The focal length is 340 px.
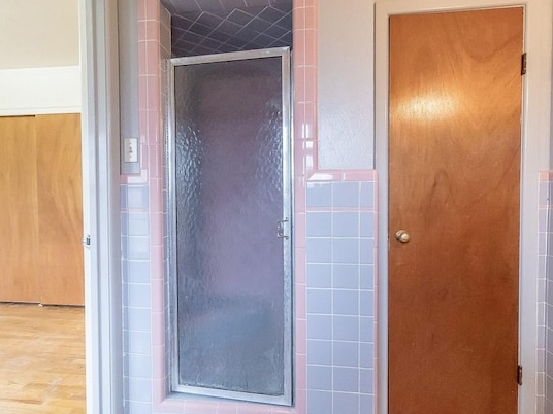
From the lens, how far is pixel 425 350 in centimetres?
154

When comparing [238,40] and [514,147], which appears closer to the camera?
[514,147]

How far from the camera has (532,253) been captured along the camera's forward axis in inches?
57.9

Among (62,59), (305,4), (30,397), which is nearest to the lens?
(305,4)

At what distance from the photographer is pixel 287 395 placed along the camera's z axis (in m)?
1.51

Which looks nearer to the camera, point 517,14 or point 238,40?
point 517,14

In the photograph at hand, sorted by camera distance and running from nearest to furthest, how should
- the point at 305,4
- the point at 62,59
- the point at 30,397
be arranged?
the point at 305,4, the point at 30,397, the point at 62,59

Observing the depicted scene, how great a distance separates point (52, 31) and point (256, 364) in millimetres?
2621

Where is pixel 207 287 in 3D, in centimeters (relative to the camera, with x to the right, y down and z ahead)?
(-33, 39, 161)

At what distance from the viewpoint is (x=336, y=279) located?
1.40 m

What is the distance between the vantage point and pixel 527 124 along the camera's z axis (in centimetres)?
145

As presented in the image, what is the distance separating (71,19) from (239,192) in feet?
5.98

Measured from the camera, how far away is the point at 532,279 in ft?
4.84

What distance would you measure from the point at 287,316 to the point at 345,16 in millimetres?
1300

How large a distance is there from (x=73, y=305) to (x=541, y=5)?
155 inches

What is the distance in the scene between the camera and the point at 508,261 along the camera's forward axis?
1.49 meters

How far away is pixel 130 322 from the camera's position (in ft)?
5.03

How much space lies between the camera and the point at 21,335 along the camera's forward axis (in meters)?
2.60

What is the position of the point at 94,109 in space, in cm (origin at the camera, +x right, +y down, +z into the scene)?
(-76, -41, 141)

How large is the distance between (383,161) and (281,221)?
543mm

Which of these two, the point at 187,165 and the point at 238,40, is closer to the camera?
the point at 187,165

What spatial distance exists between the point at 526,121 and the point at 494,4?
1.71ft

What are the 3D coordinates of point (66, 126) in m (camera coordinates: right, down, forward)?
(-1.93, -0.75, 3.12)
